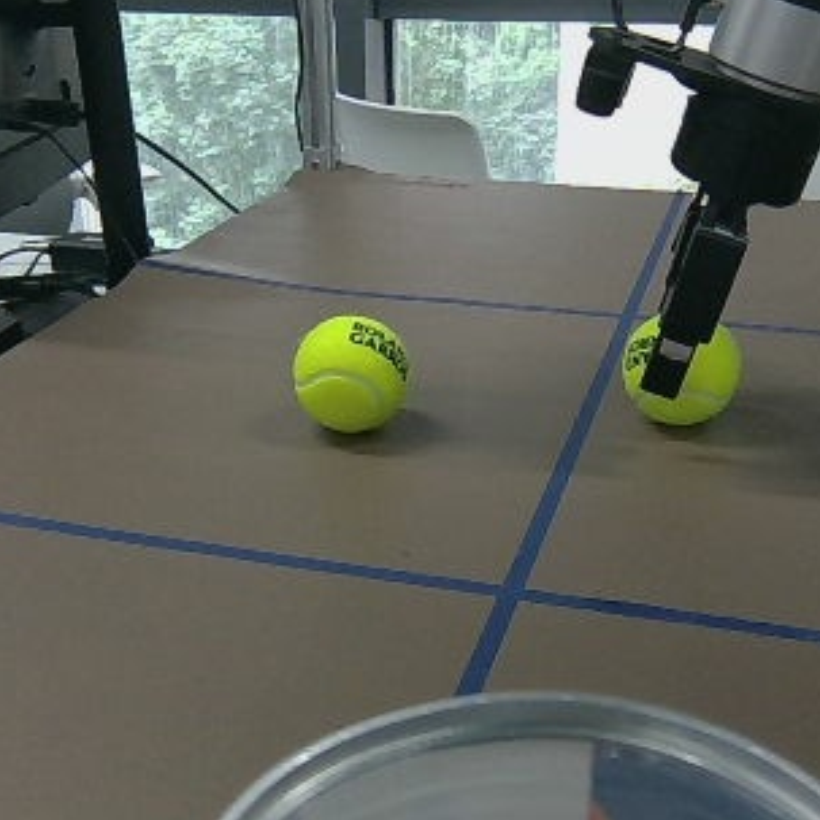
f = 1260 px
* **object width the ball @ (350, 363):** 7 cm
* **the ball @ (350, 363) depth:** 71 cm
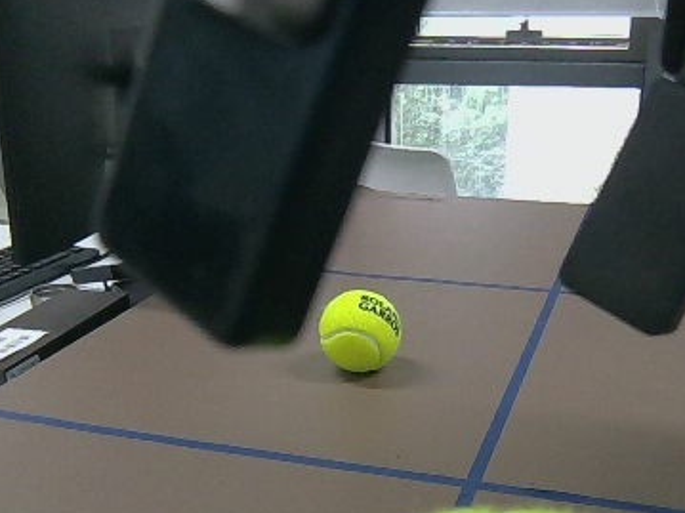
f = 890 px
* **the ball @ (361, 323) depth:** 71 cm
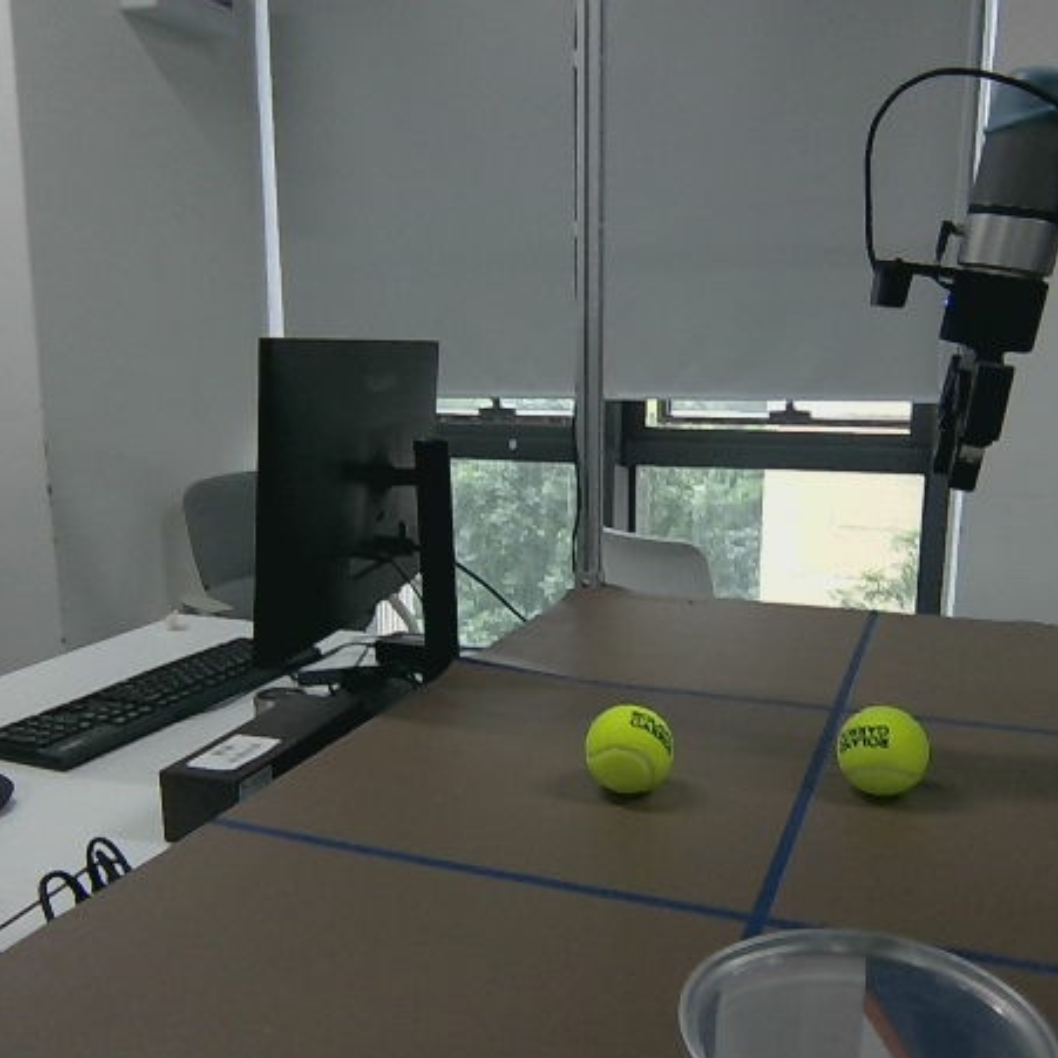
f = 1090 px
* **the monitor depth:** 115 cm
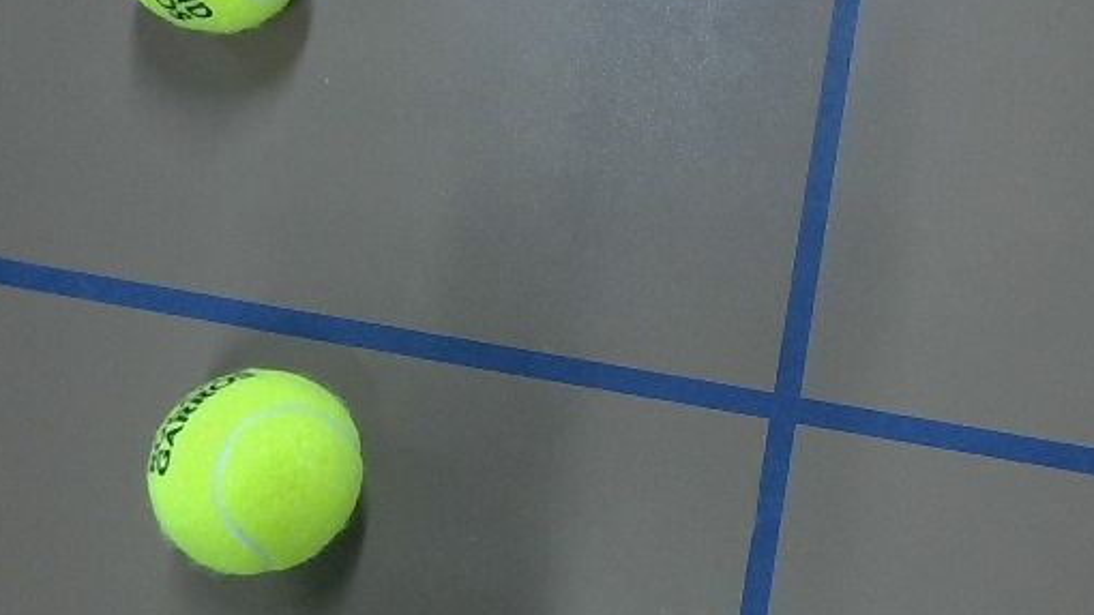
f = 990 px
* **the ball @ (256, 466) depth:** 31 cm
